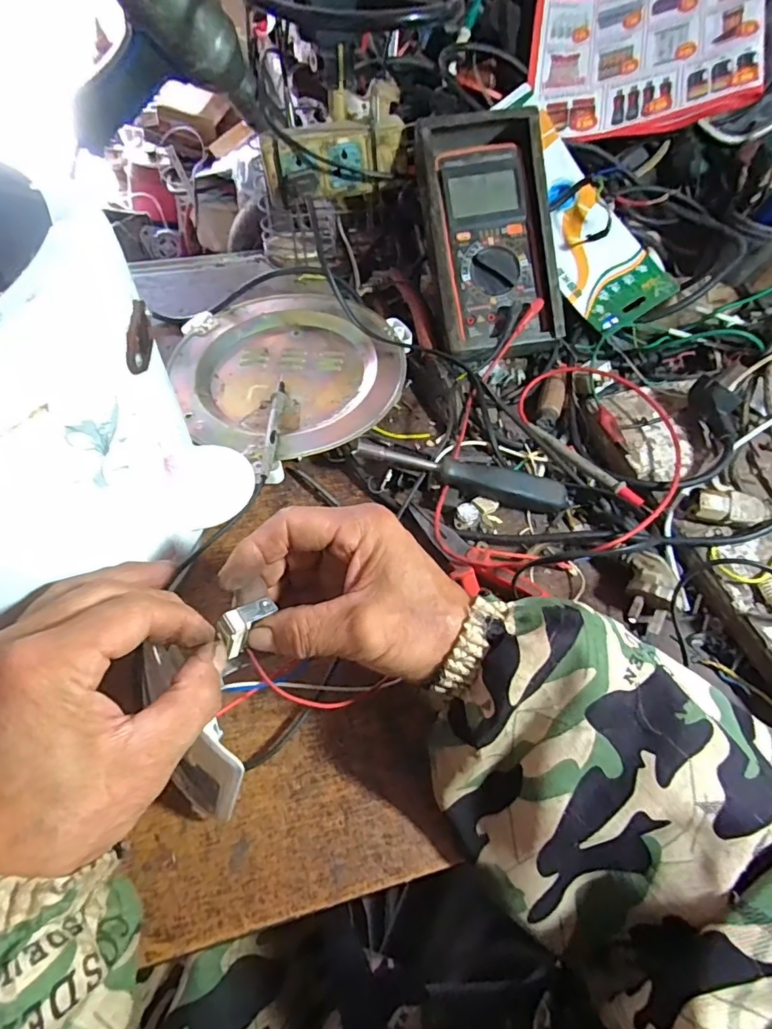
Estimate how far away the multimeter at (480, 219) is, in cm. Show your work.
Edges: (482, 111), (514, 355)
Actual size across the view: about 22.7 cm
Size in the image = sqrt((514 - 482)^2 + (355 - 111)^2) = 246 px
Focal length: about 520 px
Distance = focal length * actual size / size in the image = 520 * 22.7 / 246 = 48.0 cm
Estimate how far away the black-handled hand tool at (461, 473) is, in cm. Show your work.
Edges: (354, 450), (569, 504)
Actual size across the view: about 17.1 cm
Size in the image = sqrt((569 - 354)^2 + (504 - 450)^2) = 222 px
Distance = focal length * actual size / size in the image = 520 * 17.1 / 222 = 40.1 cm
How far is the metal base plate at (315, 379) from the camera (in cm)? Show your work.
Edges: (168, 376), (406, 376)
Actual size across the view: about 21.5 cm
Size in the image = 406 - 168 = 238 px
Distance = focal length * actual size / size in the image = 520 * 21.5 / 238 = 47.0 cm
